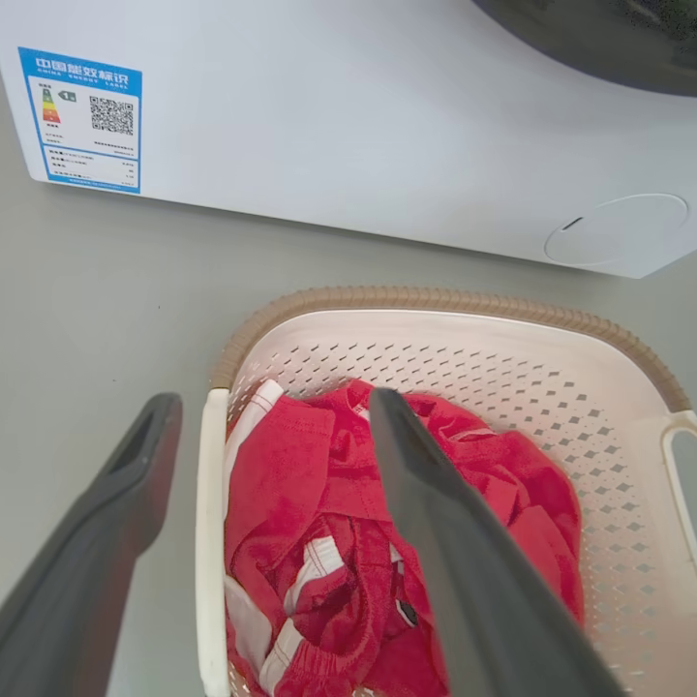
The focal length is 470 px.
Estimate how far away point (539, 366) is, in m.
0.33
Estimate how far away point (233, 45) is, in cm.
24.4
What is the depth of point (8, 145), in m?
0.41
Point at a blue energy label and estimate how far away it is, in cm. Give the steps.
Location: (86, 120)
Edge pixels: (34, 120), (141, 121)
Apparent span = sqrt((141 - 34)^2 + (121 - 120)^2) = 107 px
Real span ≈ 6.6 cm
Depth = focal length * real span / apparent span = 470 * 6.6 / 107 = 29.0 cm
